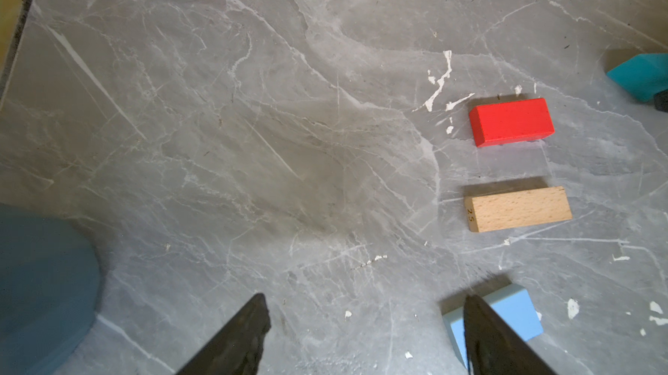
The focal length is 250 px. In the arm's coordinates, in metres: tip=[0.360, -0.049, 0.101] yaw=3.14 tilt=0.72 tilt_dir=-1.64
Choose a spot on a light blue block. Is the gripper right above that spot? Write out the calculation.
Light blue block: at (515, 312)
Going straight down, the gripper lands at: (354, 275)
Gap right in the image ~ 0.108 m
Gap up in the image ~ -0.023 m
Image right, in the arm's axes = (cos(yaw), sin(yaw)) = (cos(3.14), sin(3.14)) = (-1.000, 0.002)
Image up, in the arm's axes = (-sin(yaw), cos(yaw)) = (-0.002, -1.000)
Move = gap right * image right + gap up * image up = 0.108 * (-1.000, 0.002) + (-0.023) * (-0.002, -1.000) = (-0.108, 0.023) m
Target = tip + move = (0.360, -0.049) + (-0.108, 0.023) = (0.252, -0.026) m
Distance to move = sqrt((-0.108)**2 + 0.023**2) = 0.110 m
Lined up (within 0.02 m)? 0.110 >= 0.02, so no
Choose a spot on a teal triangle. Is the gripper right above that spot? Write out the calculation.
Teal triangle: at (648, 71)
Going straight down, the gripper lands at: (354, 275)
Gap right in the image ~ 0.245 m
Gap up in the image ~ 0.149 m
Image right, in the arm's axes = (cos(yaw), sin(yaw)) = (cos(3.14), sin(3.14)) = (-1.000, 0.002)
Image up, in the arm's axes = (-sin(yaw), cos(yaw)) = (-0.002, -1.000)
Move = gap right * image right + gap up * image up = 0.245 * (-1.000, 0.002) + 0.149 * (-0.002, -1.000) = (-0.245, -0.149) m
Target = tip + move = (0.360, -0.049) + (-0.245, -0.149) = (0.115, -0.198) m
Distance to move = sqrt((-0.245)**2 + (-0.149)**2) = 0.287 m
Lined up (within 0.02 m)? 0.287 >= 0.02, so no
